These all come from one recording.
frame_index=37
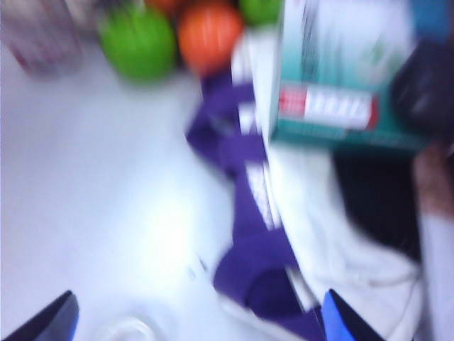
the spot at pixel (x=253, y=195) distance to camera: 23.8 cm
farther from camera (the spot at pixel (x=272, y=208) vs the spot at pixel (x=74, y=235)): The spot at pixel (x=74, y=235)
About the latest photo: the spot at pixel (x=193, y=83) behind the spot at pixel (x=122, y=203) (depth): 8.9 cm
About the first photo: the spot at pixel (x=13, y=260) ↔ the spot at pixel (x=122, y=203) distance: 9.3 cm
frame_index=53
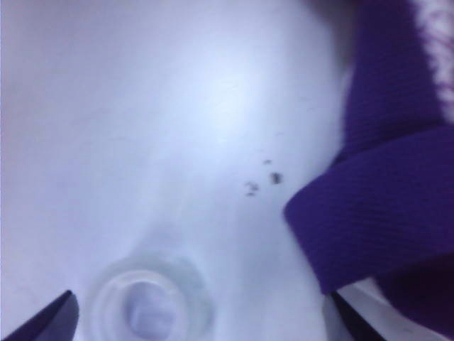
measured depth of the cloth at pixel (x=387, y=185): 8.5 cm
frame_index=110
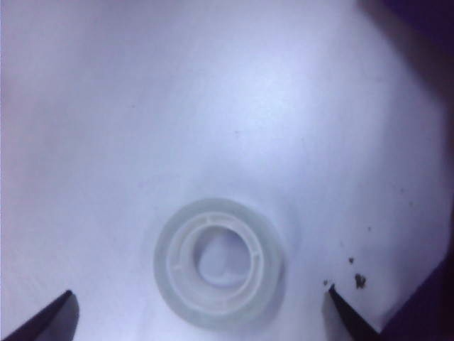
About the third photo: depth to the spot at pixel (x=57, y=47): 16.7 cm
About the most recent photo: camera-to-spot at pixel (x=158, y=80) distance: 15.3 cm
